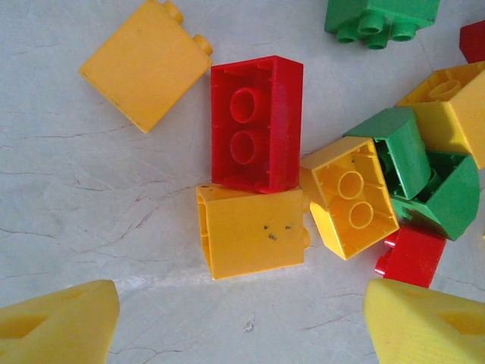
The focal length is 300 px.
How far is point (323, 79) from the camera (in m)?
0.142
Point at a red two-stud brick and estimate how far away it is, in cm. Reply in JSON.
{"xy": [256, 92], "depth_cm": 10.8}
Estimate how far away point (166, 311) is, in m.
0.145
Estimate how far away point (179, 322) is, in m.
0.148
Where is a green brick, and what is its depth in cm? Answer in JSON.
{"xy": [373, 22], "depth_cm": 11.4}
